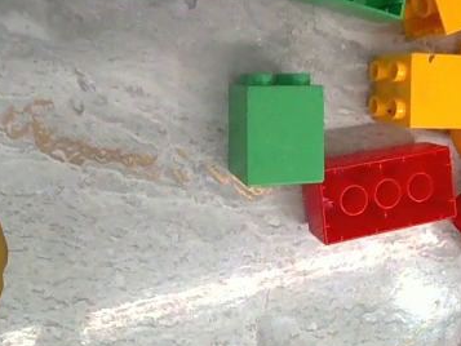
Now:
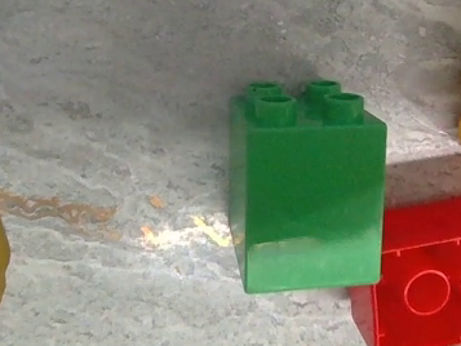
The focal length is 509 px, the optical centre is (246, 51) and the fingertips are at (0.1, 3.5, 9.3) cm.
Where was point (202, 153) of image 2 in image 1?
[211, 120]
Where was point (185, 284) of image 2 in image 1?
[200, 210]
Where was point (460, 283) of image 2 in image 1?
[373, 194]
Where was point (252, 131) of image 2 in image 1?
[248, 87]
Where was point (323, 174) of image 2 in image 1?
[289, 113]
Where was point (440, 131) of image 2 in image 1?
[358, 108]
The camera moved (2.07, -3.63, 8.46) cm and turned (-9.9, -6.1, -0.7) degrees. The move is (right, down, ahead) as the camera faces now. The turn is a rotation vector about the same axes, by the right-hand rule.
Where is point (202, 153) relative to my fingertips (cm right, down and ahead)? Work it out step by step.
Same point in image 1: (211, 120)
Lens distortion: small
With the camera's turn undone = (211, 120) rotated by (9.9, 6.1, 0.7) degrees = (265, 31)
Shift in y = 31 - 153 = -122 px
Pixels from centre = 31 - 51 = -20 px
Depth = (focal length * move down - pixels from centre * move ahead) / shift = (509 * (-3.63) - (-20) * 8.46) / (-122) = (-1847.67 - (-169.2)) / (-122) = -1678.47 / (-122) = 13.8 cm
Right of the camera = (x - centre x) * depth / focal length = (202 - 246) * 13.8 / 509 = -1.2 cm
Down from the camera = (y - centre y) * depth / focal length = (153 - 51) * 13.8 / 509 = 2.8 cm
Offset = (right, down, depth) - fingertips = (-1.2, 2.8, 13.8) - (0.1, 3.5, 9.3) = (-1.3, -0.7, 4.5) cm
Would the fingertips close on that exact spot? no
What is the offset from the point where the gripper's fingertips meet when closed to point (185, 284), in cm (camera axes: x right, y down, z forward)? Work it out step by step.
Same point in image 1: (200, 210)
Lens distortion: small
With the camera's turn undone = (200, 210) rotated by (9.9, 6.1, 0.7) degrees = (254, 117)
Shift in y = 117 - 284 = -167 px
Pixels from centre = 117 - 51 = 66 px
Depth = (focal length * move down - pixels from centre * move ahead) / shift = (509 * (-3.63) - 66 * 8.46) / (-167) = (-1847.67 - 558.36) / (-167) = -2406.03 / (-167) = 14.4 cm
Right of the camera = (x - centre x) * depth / focal length = (185 - 246) * 14.4 / 509 = -1.7 cm
Down from the camera = (y - centre y) * depth / focal length = (284 - 51) * 14.4 / 509 = 6.6 cm
Offset = (right, down, depth) - fingertips = (-1.7, 6.6, 14.4) - (0.1, 3.5, 9.3) = (-1.8, 3.1, 5.1) cm
Would the fingertips close on that exact spot? no
